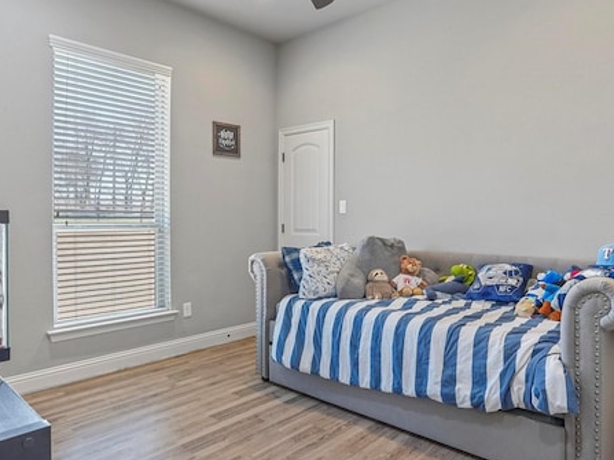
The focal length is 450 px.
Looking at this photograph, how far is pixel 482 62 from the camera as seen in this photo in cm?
312

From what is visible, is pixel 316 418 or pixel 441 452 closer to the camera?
pixel 441 452

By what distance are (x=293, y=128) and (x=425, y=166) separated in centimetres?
152

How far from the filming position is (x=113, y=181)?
3.49 meters

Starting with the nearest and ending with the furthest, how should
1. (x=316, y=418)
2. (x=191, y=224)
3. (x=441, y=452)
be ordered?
1. (x=441, y=452)
2. (x=316, y=418)
3. (x=191, y=224)

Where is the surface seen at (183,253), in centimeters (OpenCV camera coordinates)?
(-103, 19, 388)

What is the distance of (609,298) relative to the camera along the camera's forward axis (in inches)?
65.0

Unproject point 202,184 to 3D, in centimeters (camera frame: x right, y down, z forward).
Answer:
(-90, -40, 401)

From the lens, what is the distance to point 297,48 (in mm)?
4404

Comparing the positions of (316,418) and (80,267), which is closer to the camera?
(316,418)

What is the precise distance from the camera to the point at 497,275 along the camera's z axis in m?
2.76

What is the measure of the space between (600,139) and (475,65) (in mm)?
1034

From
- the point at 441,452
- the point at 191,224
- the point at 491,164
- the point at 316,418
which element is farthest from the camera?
the point at 191,224

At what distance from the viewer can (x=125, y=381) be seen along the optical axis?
3.25m

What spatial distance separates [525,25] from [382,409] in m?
2.65

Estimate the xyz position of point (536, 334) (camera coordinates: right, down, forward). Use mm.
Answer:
(1052, 477, 1972)

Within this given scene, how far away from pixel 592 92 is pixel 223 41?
10.1 feet

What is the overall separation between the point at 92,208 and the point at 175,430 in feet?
5.81

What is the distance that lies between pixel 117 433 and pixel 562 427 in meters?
2.14

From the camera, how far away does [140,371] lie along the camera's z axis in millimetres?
3455

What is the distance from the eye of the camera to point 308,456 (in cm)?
214

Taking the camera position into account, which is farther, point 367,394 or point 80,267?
point 80,267

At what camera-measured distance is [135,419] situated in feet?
8.52
